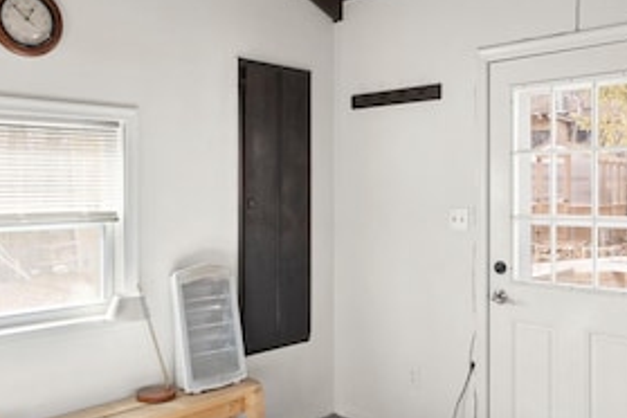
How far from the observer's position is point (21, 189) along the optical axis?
282cm

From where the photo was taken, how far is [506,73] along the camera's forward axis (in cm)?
326

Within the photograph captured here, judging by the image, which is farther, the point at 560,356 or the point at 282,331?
the point at 282,331

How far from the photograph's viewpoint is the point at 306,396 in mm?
3927

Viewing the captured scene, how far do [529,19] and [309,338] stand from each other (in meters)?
2.16

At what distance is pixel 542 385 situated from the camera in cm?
312

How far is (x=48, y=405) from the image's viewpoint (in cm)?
285

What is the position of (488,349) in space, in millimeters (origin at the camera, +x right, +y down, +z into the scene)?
(913, 735, 3341)

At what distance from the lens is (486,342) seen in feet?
11.0

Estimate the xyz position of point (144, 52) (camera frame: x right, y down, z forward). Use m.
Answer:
(-0.82, -0.76, 3.21)

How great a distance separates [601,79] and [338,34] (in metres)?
1.70

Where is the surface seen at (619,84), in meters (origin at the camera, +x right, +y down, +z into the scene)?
(1.35, -0.55, 2.89)

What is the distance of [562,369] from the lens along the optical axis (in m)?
3.05

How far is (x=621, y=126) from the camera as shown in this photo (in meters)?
2.87

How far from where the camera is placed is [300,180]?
3917 mm

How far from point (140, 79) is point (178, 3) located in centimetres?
47

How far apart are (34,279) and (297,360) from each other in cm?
163

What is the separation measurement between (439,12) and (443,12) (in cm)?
3

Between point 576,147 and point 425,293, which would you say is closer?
point 576,147

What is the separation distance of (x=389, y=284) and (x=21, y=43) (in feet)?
7.50

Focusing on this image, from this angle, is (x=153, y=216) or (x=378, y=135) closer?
(x=153, y=216)
